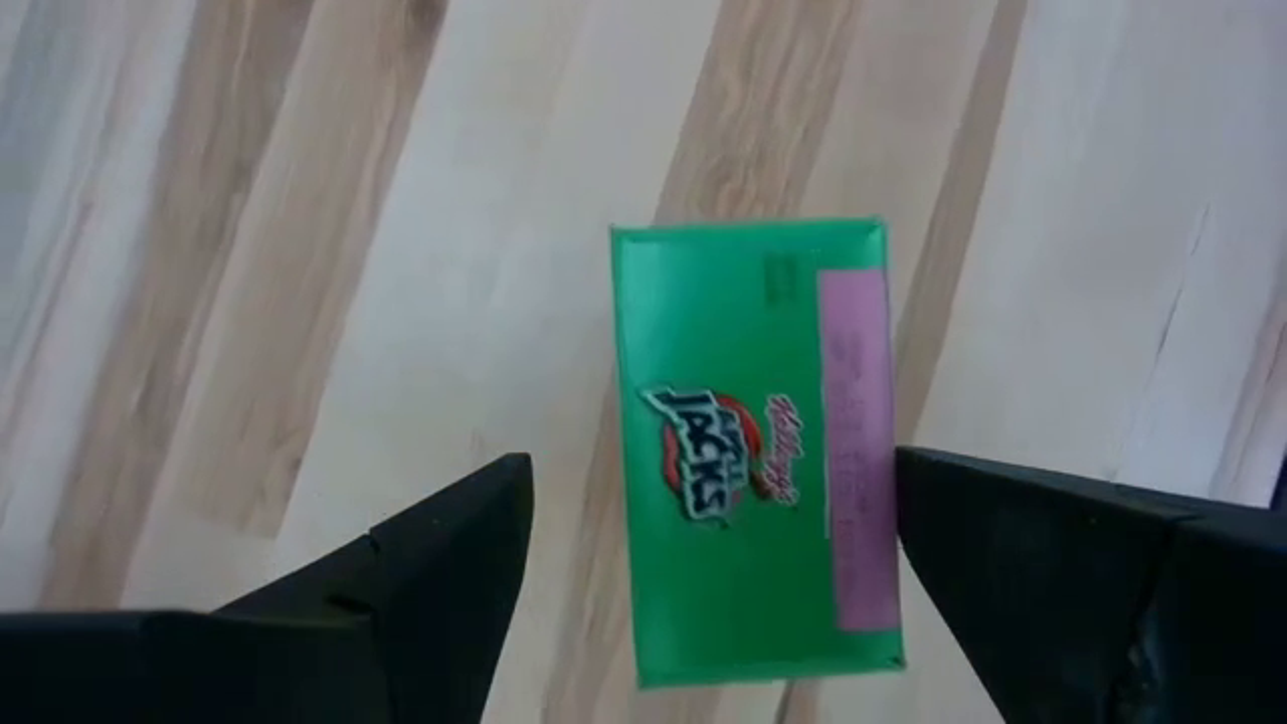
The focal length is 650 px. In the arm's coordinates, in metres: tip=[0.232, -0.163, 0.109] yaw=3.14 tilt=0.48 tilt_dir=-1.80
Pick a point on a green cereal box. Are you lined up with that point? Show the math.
Green cereal box: pixel (755, 453)
Where the gripper would land: (710, 482)
Offset right in the image: about 0.004 m
Offset up in the image: about 0.005 m
Image right, in the arm's axes = (cos(yaw), sin(yaw)) = (cos(3.14), sin(3.14)) = (-1.000, 0.002)
Image up, in the arm's axes = (-sin(yaw), cos(yaw)) = (-0.002, -1.000)
Move = offset right * image right + offset up * image up = 0.004 * (-1.000, 0.002) + 0.005 * (-0.002, -1.000) = (-0.004, -0.005) m
New position = tip + move = (0.232, -0.163) + (-0.004, -0.005) = (0.228, -0.168) m
Distance to move = sqrt((-0.004)^2 + (-0.005)^2) = 0.006 m
Lined up (within 0.02 m)? 0.006 < 0.02, so yes
